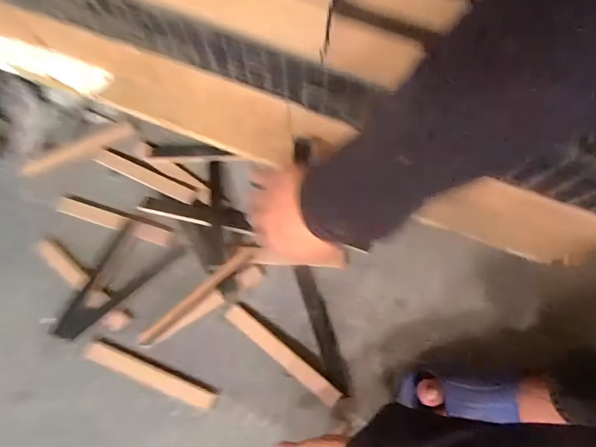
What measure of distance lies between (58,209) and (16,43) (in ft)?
0.72

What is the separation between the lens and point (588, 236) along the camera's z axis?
411 millimetres

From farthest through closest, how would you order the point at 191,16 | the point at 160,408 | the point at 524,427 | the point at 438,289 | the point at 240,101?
the point at 438,289 → the point at 160,408 → the point at 240,101 → the point at 191,16 → the point at 524,427

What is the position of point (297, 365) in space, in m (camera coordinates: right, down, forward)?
(-0.001, 0.182, 0.499)

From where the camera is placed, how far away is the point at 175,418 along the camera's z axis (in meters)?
0.49

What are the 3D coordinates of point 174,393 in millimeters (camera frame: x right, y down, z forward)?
(-154, 212, 485)

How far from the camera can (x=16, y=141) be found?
22.73 inches

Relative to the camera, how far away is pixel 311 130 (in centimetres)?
43.4

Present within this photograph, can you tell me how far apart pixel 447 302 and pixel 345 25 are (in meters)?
0.40

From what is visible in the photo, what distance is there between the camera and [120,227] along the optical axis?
21.82 inches

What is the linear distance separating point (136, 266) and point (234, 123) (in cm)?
24.6

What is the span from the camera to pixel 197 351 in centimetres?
49.9

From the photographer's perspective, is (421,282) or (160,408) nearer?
(160,408)

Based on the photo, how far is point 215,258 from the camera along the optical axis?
53.5 cm

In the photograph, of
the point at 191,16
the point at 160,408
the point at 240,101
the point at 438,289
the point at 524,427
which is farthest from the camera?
the point at 438,289

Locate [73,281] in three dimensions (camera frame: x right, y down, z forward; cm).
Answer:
(-30.0, 7.8, 52.1)

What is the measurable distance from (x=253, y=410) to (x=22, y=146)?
1.657 ft

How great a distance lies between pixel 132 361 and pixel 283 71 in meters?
0.40

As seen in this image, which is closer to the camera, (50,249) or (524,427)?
(524,427)

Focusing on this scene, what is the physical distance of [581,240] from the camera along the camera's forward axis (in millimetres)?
412

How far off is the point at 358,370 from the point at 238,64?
39.0cm

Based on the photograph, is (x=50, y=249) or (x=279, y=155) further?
(x=50, y=249)

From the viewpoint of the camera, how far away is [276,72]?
361 millimetres
